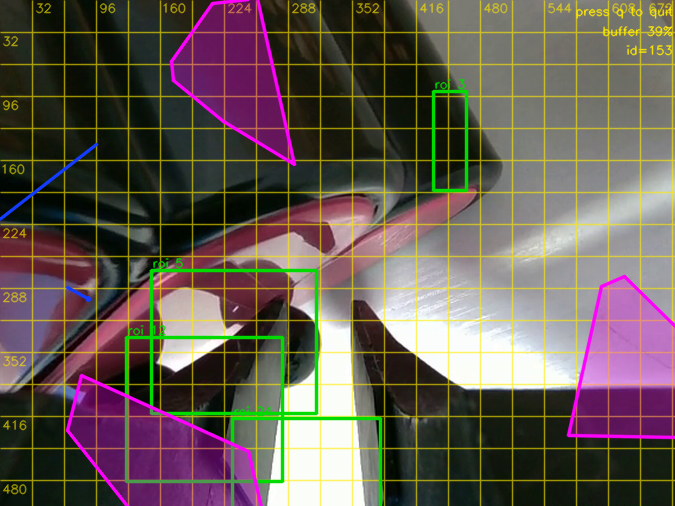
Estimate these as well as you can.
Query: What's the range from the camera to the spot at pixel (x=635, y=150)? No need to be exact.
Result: 13 cm
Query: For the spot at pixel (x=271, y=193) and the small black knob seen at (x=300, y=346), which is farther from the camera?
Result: the small black knob seen at (x=300, y=346)
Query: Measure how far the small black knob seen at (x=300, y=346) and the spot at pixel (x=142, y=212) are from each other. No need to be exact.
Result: 11 cm
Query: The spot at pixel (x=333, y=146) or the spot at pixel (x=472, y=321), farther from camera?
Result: the spot at pixel (x=472, y=321)
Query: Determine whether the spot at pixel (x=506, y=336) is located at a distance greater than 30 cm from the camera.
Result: no
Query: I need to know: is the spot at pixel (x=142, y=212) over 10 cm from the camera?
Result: no
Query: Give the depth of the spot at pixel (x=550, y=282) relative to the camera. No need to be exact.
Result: 15 cm
